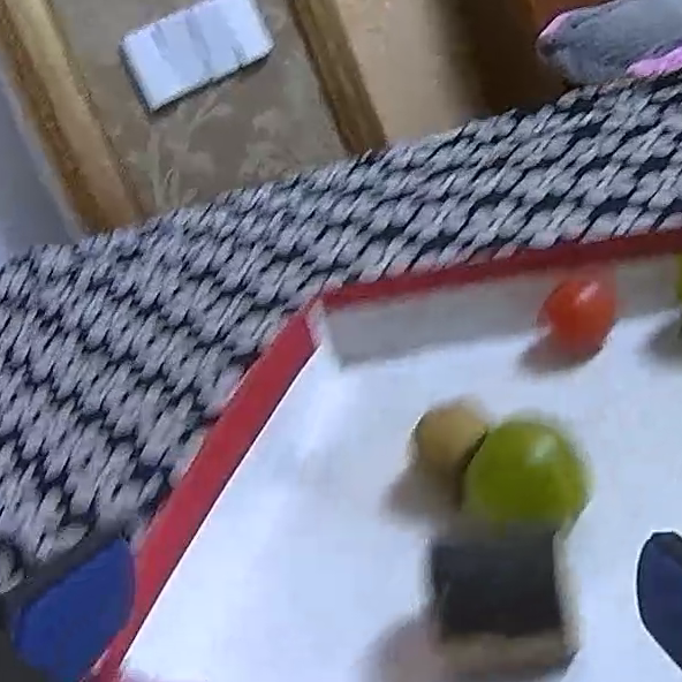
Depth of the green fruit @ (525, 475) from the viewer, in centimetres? 23.1 centimetres or so.
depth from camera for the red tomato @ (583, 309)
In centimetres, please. I'd say 30.4 centimetres.
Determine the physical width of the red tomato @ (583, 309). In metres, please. My estimate is 0.026 metres.
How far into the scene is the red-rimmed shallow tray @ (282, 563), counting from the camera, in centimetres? That's 26.9 centimetres.
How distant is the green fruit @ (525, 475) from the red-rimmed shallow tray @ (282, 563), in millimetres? Just about 88 millimetres.
